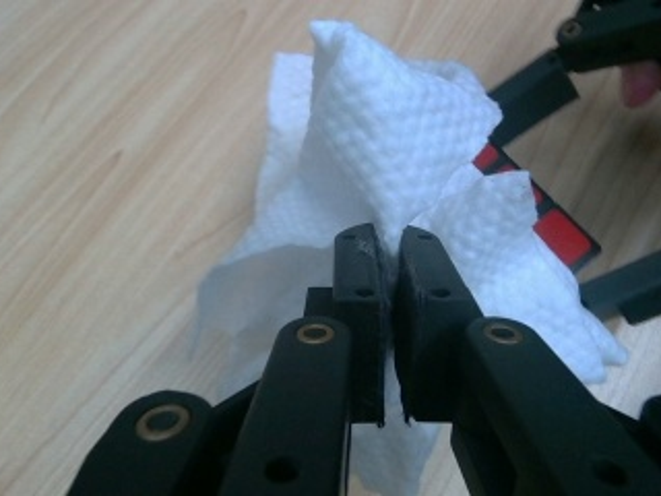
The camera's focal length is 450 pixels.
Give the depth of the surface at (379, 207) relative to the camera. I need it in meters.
0.10 metres.
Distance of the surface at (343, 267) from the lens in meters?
0.08 metres.
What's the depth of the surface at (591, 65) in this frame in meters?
0.14 metres.
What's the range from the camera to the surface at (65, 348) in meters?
0.18 metres.
